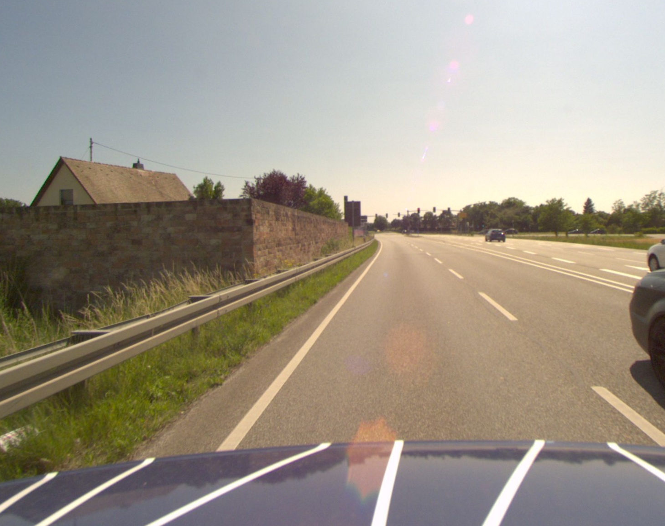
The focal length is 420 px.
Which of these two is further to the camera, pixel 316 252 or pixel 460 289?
pixel 316 252

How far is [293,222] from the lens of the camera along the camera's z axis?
14.7 metres

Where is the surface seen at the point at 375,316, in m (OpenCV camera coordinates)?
(0.90, 1.04, 8.17)

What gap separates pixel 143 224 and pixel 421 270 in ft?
32.8

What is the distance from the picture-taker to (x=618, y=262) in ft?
55.4

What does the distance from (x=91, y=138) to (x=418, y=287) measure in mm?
34348

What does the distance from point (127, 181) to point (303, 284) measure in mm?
31468

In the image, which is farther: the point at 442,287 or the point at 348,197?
the point at 348,197

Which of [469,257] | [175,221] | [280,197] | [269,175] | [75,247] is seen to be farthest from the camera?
[269,175]

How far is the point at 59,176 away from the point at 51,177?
23.0 inches

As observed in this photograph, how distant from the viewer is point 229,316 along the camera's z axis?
20.5ft

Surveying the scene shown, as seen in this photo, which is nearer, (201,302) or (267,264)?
(201,302)

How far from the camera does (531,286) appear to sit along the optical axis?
35.2 ft

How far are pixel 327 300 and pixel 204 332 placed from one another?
17.2ft

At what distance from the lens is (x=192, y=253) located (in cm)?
1075

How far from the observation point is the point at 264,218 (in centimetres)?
1116

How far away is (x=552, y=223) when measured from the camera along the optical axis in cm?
6779

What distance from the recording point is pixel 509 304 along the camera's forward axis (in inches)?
336

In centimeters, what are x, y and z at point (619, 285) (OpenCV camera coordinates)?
(325, 27, 426)

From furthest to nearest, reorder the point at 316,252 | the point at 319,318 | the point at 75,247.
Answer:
the point at 316,252 > the point at 75,247 > the point at 319,318

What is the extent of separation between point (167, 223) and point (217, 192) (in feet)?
103

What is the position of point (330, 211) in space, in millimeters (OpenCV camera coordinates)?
(47, -4056, 32613)

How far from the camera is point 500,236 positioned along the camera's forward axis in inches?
1668
